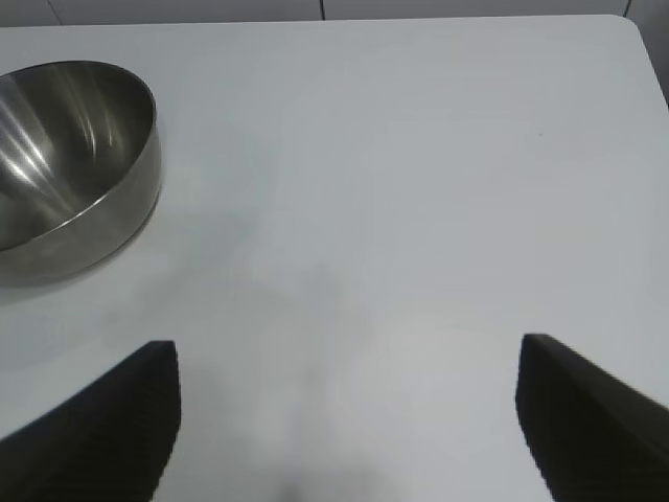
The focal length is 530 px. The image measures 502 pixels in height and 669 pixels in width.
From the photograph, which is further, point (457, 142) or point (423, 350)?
point (457, 142)

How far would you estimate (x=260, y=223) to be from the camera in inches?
16.37

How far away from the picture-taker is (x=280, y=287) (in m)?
0.375

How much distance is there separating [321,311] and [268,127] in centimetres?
21.1

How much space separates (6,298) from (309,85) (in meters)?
0.326

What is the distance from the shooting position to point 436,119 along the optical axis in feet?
1.633

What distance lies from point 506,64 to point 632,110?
0.423ft

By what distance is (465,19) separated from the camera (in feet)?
2.039

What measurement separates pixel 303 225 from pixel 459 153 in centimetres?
15.6

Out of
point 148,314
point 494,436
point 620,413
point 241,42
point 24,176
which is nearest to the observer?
point 620,413

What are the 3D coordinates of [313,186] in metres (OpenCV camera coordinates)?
(-0.021, -0.044, 0.442)

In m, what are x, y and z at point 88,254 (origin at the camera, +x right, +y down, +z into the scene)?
(-0.170, 0.010, 0.368)

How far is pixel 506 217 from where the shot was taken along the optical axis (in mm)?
414

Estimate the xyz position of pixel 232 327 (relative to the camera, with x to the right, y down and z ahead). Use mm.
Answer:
(-69, 58, 354)

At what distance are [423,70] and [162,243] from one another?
0.319 metres

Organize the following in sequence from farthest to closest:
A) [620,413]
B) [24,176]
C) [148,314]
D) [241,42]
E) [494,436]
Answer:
[241,42] → [24,176] → [148,314] → [494,436] → [620,413]

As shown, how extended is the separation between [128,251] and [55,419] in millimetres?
333

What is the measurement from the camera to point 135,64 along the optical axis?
1.873ft

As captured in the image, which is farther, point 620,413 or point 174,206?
point 174,206

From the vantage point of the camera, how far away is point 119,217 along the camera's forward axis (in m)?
0.368

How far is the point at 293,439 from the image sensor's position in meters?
0.305

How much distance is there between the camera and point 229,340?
34.8cm
